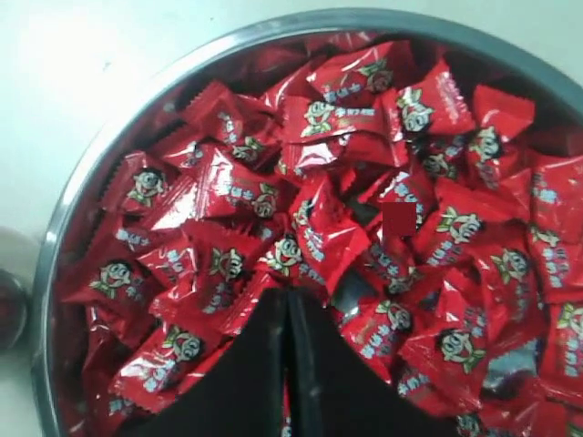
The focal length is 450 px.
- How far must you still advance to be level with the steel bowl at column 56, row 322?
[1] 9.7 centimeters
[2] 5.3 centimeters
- [2]
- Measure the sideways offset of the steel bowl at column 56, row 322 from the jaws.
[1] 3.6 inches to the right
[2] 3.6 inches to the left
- [2]
